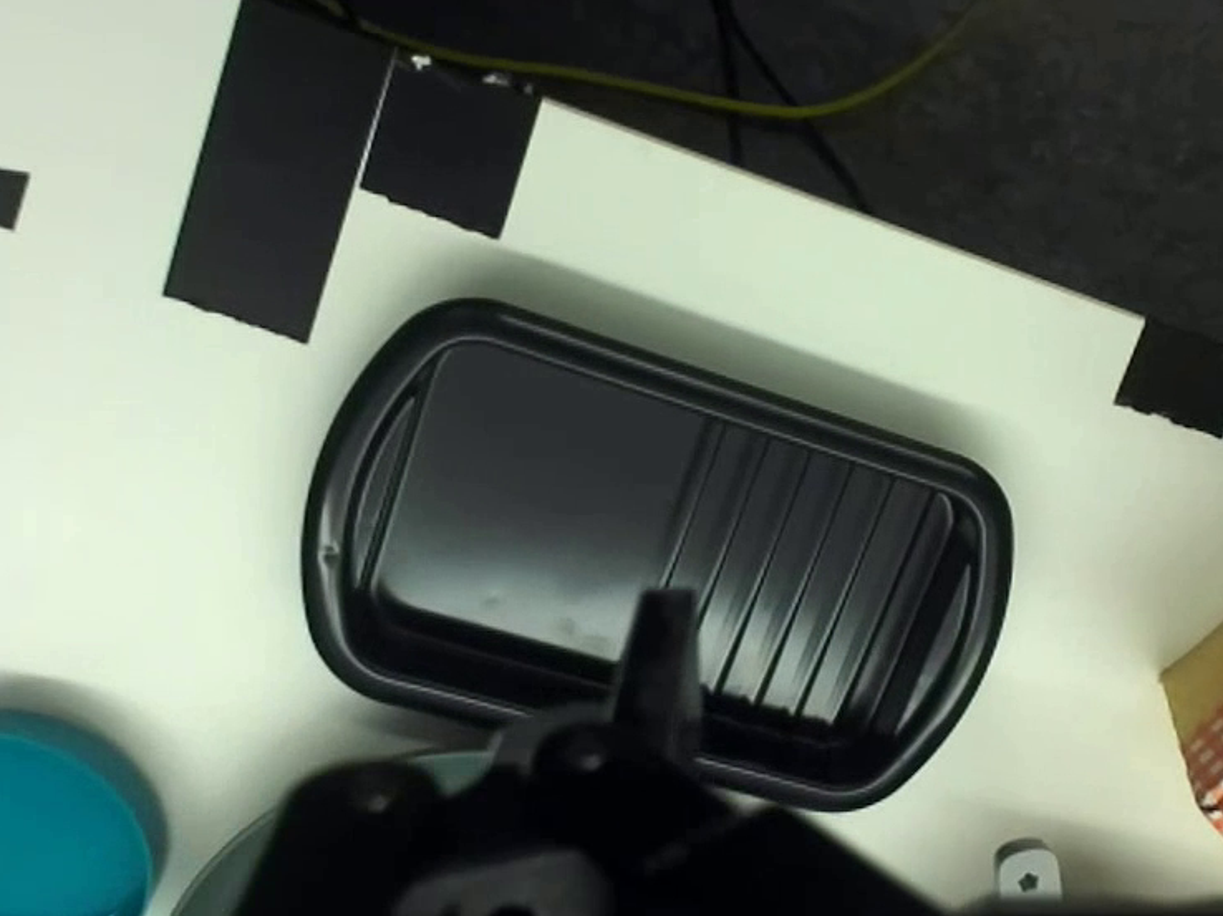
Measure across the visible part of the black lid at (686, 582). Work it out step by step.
Physical size ≈ 25.7 cm
Edges: (318, 460), (977, 680)
Size in pixels = √((977 − 318)² + (680 − 460)²) = 695 px
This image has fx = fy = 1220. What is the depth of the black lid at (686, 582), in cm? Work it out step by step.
Distance = focal length × physical size ÷ size in pixels = 1220 × 25.7 ÷ 695 = 45.1 cm
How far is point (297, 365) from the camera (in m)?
0.443
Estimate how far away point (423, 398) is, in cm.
43.7
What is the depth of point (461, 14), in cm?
110.7
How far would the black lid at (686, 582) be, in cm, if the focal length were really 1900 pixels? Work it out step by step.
Distance = focal length × physical size ÷ size in pixels = 1900 × 25.7 ÷ 695 = 70.3 cm
